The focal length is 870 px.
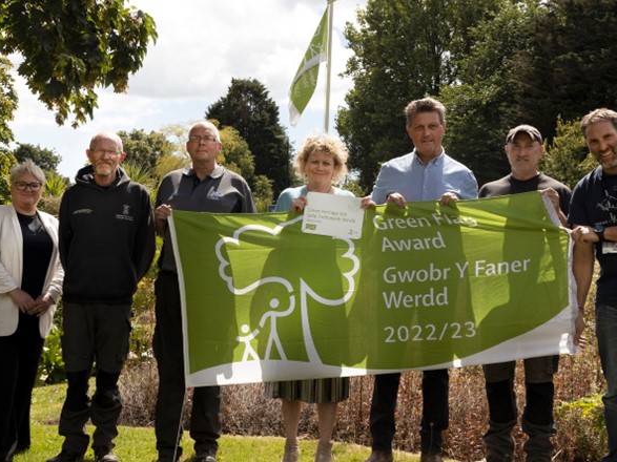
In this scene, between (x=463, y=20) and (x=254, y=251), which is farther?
(x=463, y=20)

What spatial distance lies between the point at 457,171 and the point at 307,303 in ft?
4.80

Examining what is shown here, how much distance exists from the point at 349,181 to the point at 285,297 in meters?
42.1

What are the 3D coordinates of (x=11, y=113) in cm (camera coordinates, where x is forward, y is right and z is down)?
(3595, -1221, -481)

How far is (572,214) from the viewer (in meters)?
5.76

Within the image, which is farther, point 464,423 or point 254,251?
point 464,423

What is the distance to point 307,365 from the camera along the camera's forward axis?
599 centimetres

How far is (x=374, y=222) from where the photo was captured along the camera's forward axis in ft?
20.2

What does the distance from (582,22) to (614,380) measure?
114ft

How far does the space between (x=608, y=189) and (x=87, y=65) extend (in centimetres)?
471

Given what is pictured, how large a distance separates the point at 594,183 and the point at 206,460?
3.36m

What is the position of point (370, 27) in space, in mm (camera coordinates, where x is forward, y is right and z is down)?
(50491, 3613, -11846)

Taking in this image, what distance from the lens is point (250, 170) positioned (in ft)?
224

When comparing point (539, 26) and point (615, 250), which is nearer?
point (615, 250)

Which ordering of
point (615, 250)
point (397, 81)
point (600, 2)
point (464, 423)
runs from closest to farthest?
point (615, 250)
point (464, 423)
point (600, 2)
point (397, 81)

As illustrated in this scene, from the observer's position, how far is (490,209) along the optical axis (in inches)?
240

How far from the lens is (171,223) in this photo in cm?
607

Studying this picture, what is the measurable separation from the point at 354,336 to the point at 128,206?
1.89 meters

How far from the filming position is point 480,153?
4225 cm

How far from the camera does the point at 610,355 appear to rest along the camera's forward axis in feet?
18.2

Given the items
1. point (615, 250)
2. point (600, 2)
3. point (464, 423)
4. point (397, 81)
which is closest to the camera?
point (615, 250)

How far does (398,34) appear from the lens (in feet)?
161

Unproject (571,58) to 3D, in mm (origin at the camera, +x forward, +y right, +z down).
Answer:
(36653, 11170, -7351)
